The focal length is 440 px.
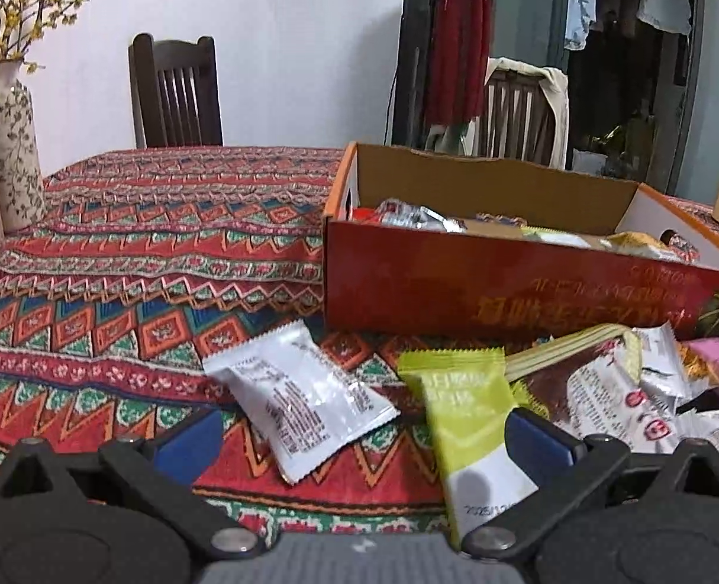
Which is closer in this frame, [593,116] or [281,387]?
[281,387]

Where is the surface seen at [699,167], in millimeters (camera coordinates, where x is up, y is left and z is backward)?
(768, -2045, -2014)

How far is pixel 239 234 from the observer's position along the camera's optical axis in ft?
1.26

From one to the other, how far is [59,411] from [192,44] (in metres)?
1.09

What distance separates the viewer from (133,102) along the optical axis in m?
0.79

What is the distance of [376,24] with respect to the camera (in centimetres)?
172.1

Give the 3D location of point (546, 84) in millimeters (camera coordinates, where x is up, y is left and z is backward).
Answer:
(829, -740, -1513)

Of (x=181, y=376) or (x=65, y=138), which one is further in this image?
(x=65, y=138)

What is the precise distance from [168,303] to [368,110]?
6.038ft

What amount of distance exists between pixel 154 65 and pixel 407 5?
1.25 metres

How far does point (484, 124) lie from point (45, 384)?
1.69m

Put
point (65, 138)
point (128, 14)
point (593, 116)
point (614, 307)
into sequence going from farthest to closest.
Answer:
point (593, 116), point (128, 14), point (65, 138), point (614, 307)

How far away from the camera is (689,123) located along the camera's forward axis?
6.255ft

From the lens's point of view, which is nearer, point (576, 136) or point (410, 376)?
point (410, 376)

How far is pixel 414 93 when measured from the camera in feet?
5.53

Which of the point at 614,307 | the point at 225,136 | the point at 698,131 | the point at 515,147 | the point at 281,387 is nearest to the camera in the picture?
the point at 281,387

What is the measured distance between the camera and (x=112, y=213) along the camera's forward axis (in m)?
0.43

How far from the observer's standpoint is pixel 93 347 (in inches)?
9.22

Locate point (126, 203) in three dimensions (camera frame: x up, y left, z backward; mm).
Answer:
(105, 272, -459)

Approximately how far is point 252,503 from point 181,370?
95 mm

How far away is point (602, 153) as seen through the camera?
11.412ft

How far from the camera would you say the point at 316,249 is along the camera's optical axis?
367 mm

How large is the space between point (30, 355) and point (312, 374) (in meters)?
0.18
